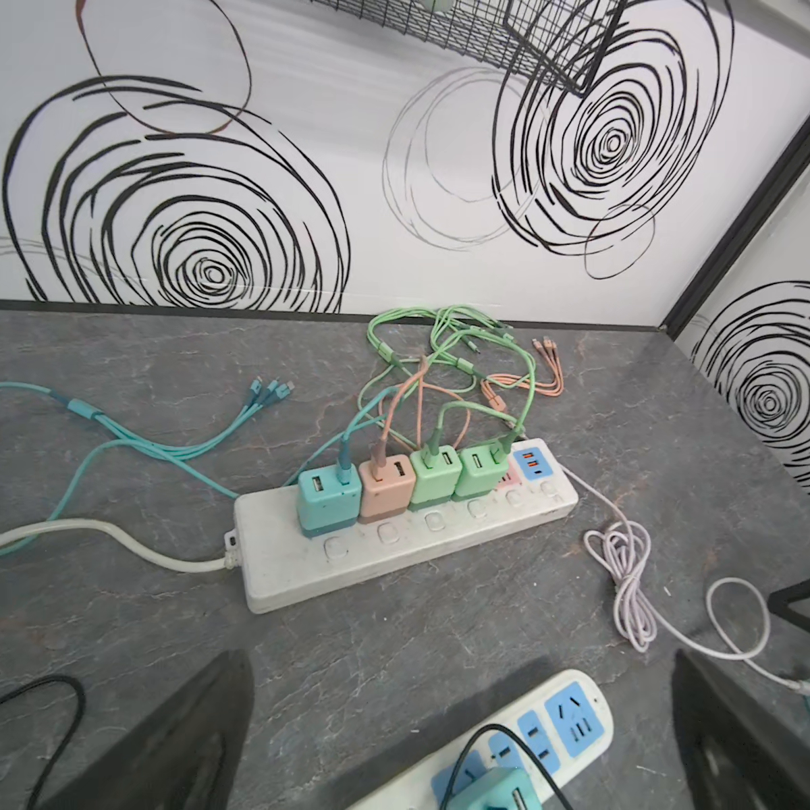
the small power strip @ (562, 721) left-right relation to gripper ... right
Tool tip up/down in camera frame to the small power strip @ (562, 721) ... down
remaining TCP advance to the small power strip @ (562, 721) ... 4.9 in
